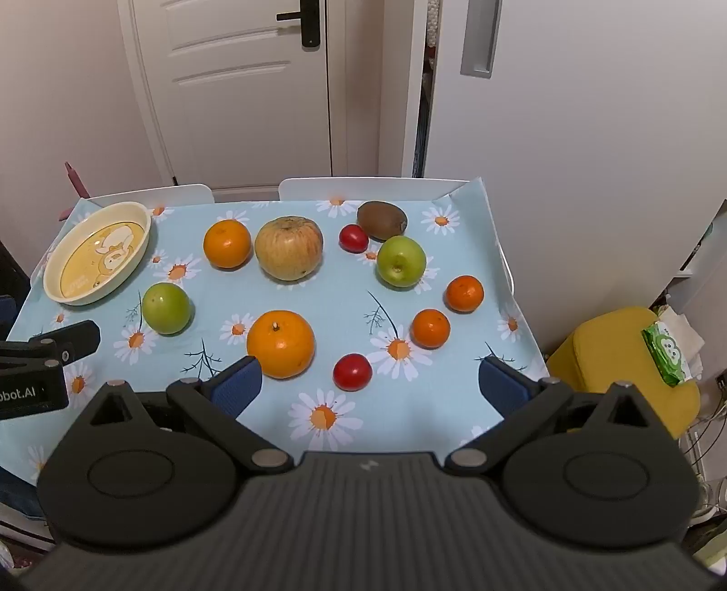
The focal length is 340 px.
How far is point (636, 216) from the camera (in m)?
0.58
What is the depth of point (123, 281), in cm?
36.0
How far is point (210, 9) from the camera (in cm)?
81.4
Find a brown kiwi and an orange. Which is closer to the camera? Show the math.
Brown kiwi: at (382, 220), depth ≈ 39.5 cm
Orange: at (281, 339), depth ≈ 26.5 cm
Depths: 26.5 < 39.5
Answer: orange
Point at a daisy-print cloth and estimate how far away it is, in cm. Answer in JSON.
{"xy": [422, 401], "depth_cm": 27.8}
